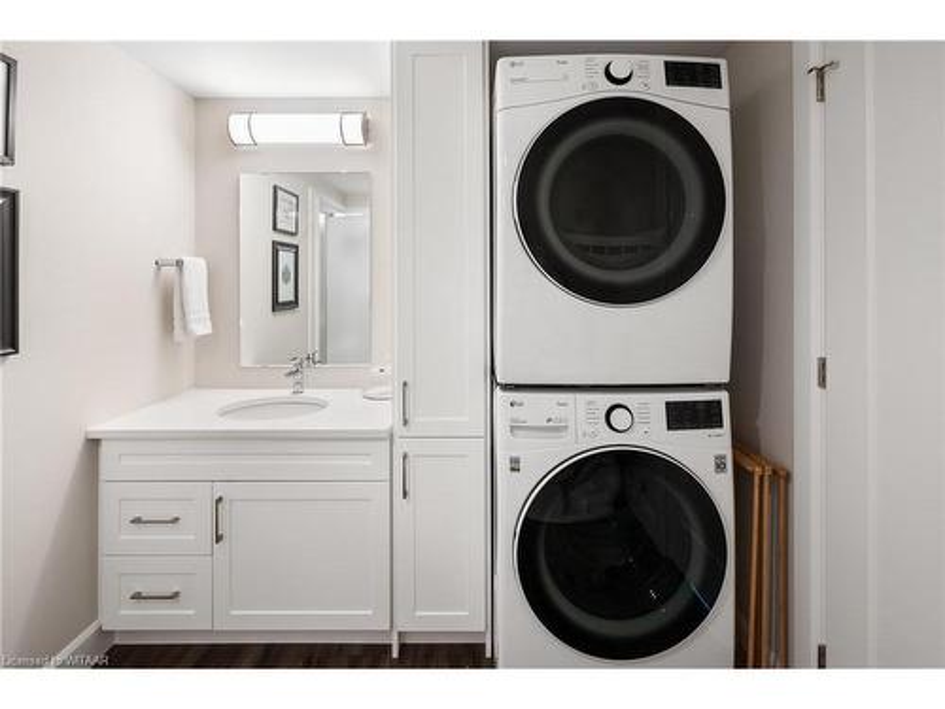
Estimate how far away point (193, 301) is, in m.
2.566
